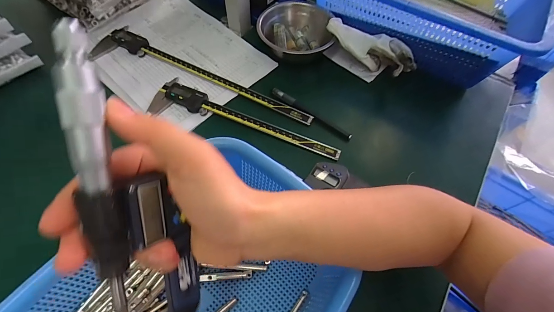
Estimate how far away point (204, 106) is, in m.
0.365
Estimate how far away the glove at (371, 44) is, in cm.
42.8
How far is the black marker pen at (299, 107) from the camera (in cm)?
38.8
